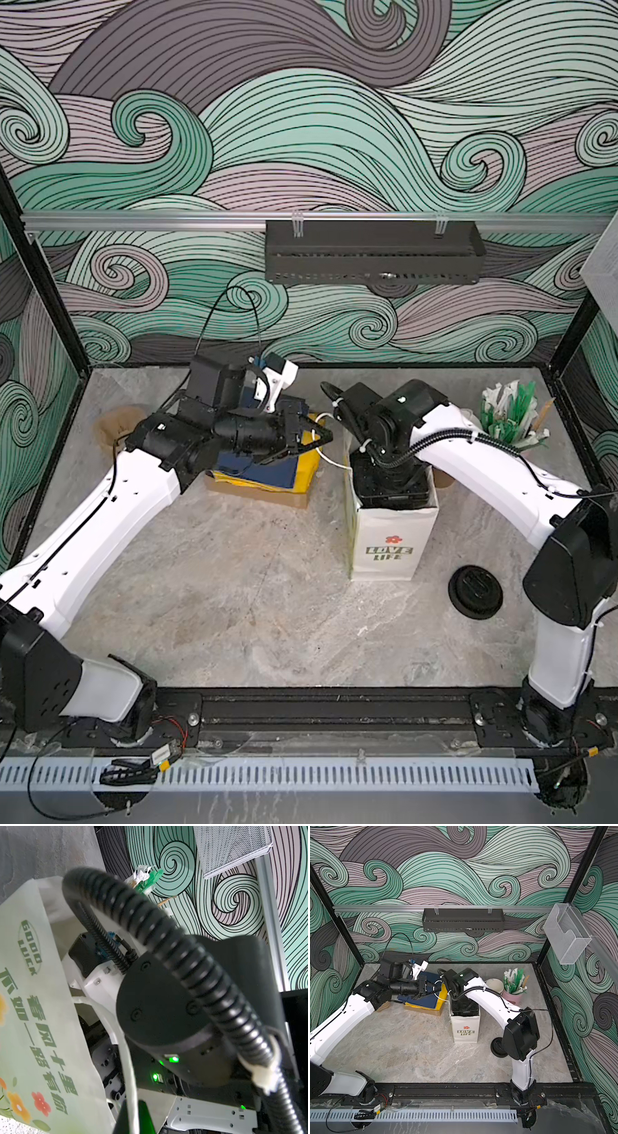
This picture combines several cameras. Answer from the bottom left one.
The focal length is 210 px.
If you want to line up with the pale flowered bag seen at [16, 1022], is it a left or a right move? Left.
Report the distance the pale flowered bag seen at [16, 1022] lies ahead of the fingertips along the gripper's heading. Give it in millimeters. About 97mm along the axis.
